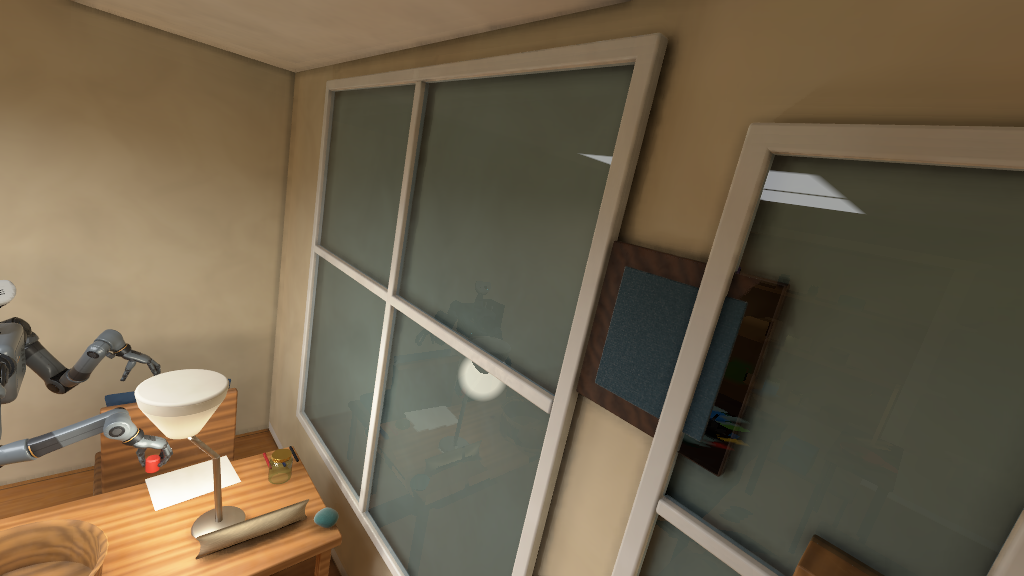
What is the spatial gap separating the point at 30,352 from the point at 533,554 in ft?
7.581

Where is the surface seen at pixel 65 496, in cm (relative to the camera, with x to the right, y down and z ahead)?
(-261.7, 122.2, 243.7)

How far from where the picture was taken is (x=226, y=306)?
292.2 cm

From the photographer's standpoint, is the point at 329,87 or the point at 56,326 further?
the point at 56,326

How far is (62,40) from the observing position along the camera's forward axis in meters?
2.093

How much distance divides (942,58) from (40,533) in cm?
256.5

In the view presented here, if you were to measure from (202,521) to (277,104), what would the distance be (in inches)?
96.48

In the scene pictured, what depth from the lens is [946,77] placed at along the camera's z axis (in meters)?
0.613

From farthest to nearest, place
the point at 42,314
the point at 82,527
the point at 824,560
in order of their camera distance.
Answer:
1. the point at 42,314
2. the point at 82,527
3. the point at 824,560

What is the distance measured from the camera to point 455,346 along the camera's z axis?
1425 millimetres

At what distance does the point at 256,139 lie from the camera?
275.3 cm

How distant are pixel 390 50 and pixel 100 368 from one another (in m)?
2.637

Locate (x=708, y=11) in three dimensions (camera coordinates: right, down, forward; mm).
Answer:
(405, -570, 857)

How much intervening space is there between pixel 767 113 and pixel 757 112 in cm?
1.8

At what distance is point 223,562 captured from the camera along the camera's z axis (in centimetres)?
151.3

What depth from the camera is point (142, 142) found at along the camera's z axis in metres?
2.395

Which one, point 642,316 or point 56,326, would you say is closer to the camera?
point 642,316

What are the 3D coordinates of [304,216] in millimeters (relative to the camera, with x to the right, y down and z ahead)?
(-1339, -462, 2684)

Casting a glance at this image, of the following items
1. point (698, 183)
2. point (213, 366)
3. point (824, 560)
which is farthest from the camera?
point (213, 366)

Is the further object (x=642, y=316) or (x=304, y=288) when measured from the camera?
(x=304, y=288)

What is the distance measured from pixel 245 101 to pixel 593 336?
2823 mm

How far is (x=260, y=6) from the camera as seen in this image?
1573mm

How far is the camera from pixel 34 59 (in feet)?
6.732
